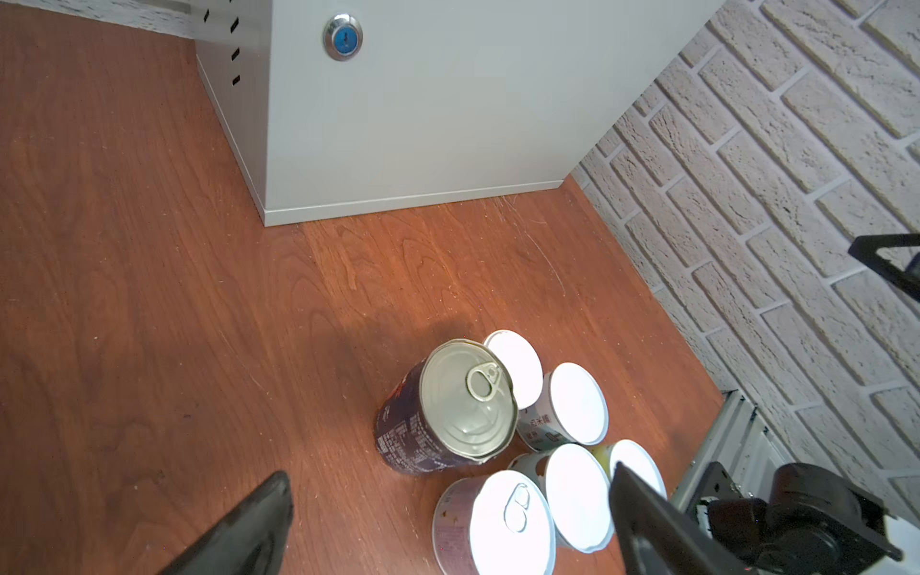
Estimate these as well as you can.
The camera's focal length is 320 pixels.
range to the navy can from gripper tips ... 10.7 cm
